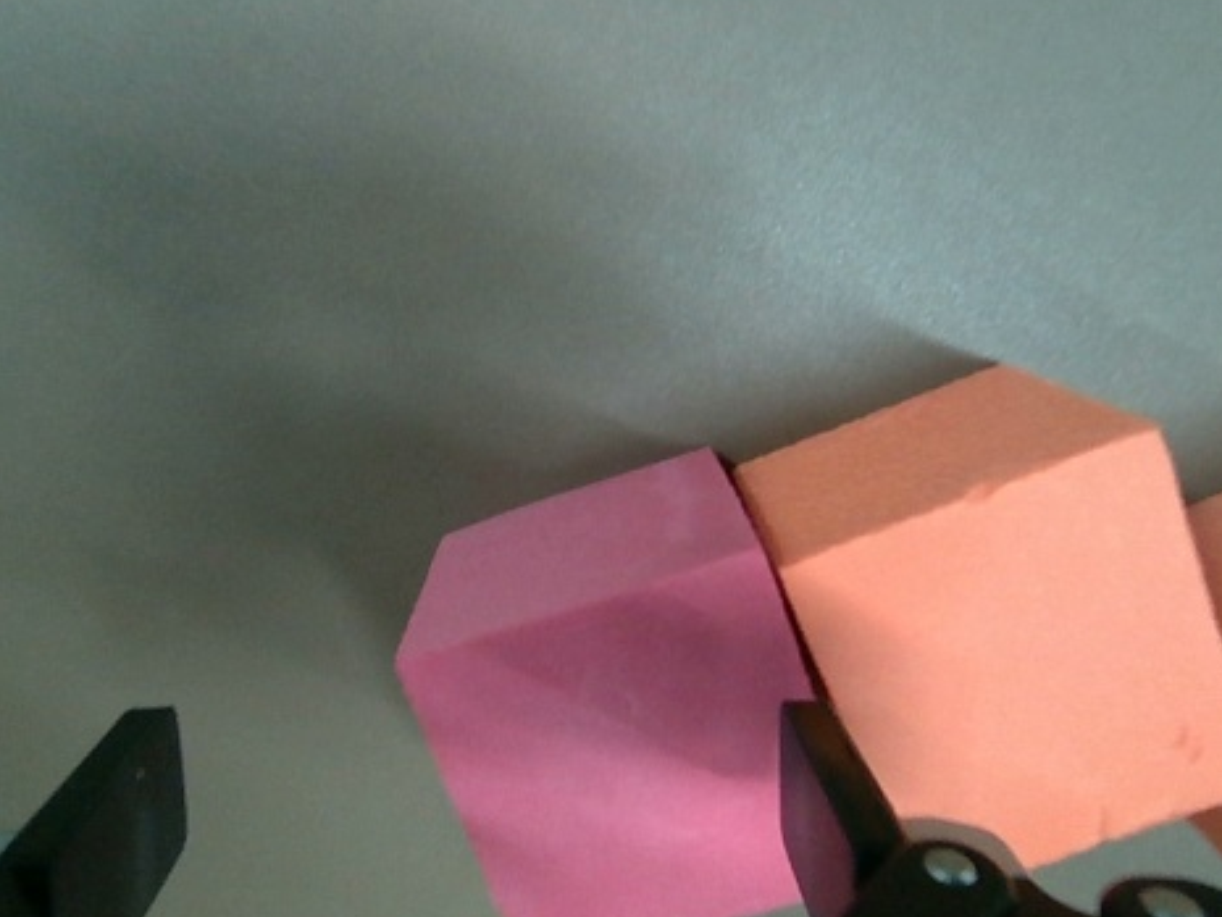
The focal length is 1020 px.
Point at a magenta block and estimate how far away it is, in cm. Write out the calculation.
Pixel: (611, 729)
Endpoints: (447, 790), (809, 663)
Apparent size = sqrt((809 - 447)**2 + (790 - 663)**2) = 384 px
Real size ~ 6.0 cm
Distance from the camera = focal length * real size / apparent size = 1020 * 6.0 / 384 = 15.9 cm
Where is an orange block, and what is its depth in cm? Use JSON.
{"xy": [992, 597], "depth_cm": 15.0}
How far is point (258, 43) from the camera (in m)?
0.20
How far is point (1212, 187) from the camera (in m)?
0.19
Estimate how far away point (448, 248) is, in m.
0.20
